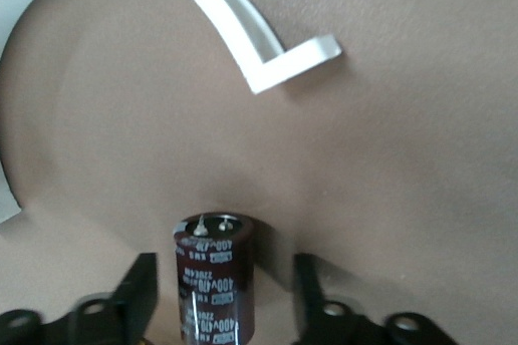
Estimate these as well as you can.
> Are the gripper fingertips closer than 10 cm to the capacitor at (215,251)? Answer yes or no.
Yes
